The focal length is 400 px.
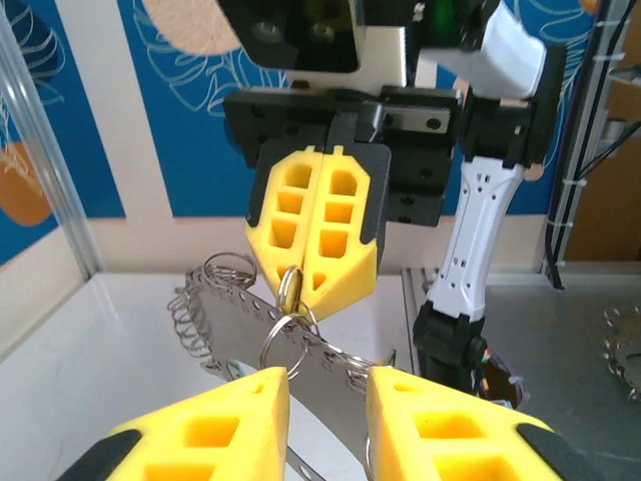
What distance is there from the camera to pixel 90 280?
2.946 feet

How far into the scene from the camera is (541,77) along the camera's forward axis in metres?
0.401

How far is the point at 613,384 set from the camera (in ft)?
1.831

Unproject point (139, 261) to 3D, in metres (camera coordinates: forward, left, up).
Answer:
(0.927, 0.429, -0.050)

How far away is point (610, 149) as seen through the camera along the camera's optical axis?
2.144 ft

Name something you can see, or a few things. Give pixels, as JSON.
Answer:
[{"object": "grey metal band", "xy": [240, 341]}]

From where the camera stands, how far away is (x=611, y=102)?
0.637 m

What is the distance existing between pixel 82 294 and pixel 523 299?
904 mm

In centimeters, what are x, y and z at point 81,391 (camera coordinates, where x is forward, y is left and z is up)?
(61.3, 37.7, -23.8)

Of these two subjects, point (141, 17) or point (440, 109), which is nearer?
point (440, 109)

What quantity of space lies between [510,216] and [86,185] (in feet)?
2.901

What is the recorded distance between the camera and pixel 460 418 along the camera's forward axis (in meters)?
0.071

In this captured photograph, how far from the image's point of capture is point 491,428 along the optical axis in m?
0.063

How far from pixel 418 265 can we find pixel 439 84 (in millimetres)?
367

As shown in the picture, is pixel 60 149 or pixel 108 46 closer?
pixel 108 46

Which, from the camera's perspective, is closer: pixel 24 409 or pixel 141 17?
pixel 24 409

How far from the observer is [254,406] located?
0.072 metres

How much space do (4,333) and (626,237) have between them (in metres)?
1.213
